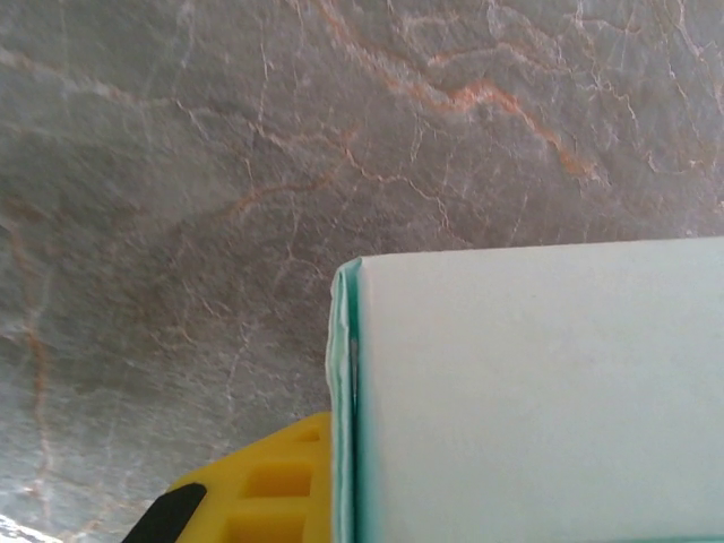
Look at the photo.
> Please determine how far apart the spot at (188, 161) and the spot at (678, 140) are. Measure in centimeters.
24.2
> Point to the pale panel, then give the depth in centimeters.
(532, 395), 5.3 cm
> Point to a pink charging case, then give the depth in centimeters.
Pink charging case not visible
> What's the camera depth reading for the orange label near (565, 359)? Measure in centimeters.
Not in view
